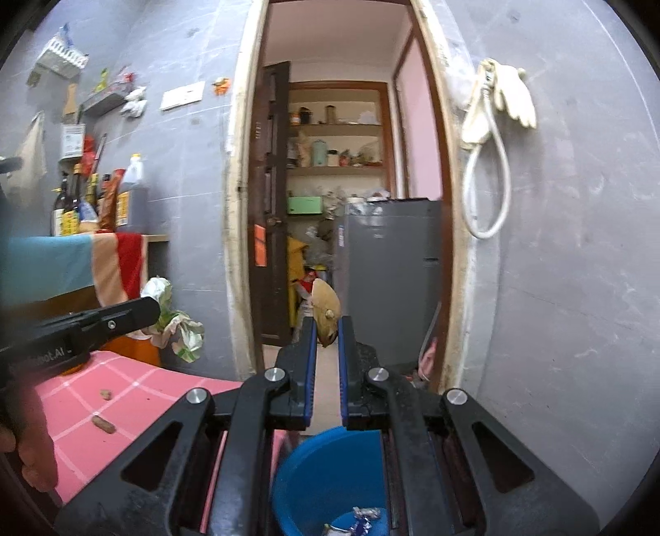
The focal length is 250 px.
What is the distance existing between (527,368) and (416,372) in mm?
672

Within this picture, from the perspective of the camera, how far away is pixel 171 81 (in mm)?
629

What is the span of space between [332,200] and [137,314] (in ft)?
5.93

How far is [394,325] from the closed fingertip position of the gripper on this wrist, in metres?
1.04

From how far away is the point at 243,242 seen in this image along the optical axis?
73.1cm

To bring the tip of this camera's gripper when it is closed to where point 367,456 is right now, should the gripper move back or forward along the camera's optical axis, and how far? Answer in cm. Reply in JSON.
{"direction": "forward", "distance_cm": 20.1}

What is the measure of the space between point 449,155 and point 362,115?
4.664 feet

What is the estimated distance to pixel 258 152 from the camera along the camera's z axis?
144.2 cm

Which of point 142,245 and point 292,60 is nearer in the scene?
point 142,245

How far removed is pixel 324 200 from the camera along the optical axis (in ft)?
6.05

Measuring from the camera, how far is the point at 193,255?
0.69 meters

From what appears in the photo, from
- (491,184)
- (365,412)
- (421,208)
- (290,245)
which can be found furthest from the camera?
(290,245)

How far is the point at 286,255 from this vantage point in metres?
1.53

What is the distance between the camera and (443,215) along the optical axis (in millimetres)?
802

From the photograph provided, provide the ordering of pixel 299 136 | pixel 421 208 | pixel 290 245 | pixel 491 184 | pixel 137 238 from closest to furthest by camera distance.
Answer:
pixel 137 238 → pixel 491 184 → pixel 421 208 → pixel 290 245 → pixel 299 136

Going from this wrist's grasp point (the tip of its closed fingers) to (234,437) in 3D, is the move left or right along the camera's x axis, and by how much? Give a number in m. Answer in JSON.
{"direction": "left", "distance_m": 0.023}

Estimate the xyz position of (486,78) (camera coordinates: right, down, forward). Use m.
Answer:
(0.468, -0.534, 0.475)

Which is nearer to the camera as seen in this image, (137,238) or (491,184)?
(137,238)

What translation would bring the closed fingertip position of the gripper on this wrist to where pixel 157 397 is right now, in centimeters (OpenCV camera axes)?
(-25.0, 16.3, 14.6)

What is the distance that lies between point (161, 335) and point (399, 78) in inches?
85.30

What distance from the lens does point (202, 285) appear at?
704 mm

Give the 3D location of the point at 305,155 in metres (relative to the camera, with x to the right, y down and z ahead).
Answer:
(-0.162, -0.843, 1.878)

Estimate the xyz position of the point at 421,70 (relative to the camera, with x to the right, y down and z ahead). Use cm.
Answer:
(57.9, -116.1, 112.5)

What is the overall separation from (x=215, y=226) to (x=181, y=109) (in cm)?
45.0

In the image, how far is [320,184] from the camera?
76.74 inches

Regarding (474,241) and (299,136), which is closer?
(474,241)

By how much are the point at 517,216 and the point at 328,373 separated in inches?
44.27
